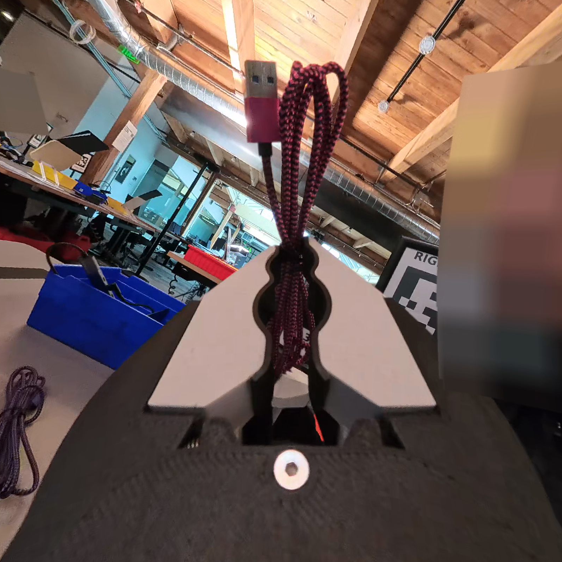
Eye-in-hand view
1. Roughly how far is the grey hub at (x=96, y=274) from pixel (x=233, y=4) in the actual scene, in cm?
352.2 centimeters
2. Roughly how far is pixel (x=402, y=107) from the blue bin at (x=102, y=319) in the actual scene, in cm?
385.6 centimeters
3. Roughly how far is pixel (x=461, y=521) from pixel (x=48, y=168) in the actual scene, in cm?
319.8 centimeters
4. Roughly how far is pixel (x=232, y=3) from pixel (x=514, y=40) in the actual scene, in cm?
250.8 centimeters
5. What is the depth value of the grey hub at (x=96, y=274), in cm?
46.7 centimeters
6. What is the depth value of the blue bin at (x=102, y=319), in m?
0.462 meters
